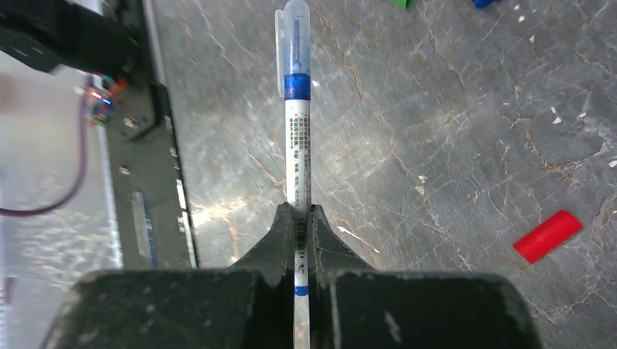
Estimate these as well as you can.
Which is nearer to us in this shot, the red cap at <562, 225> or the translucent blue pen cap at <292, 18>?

the translucent blue pen cap

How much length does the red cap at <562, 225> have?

1.2 in

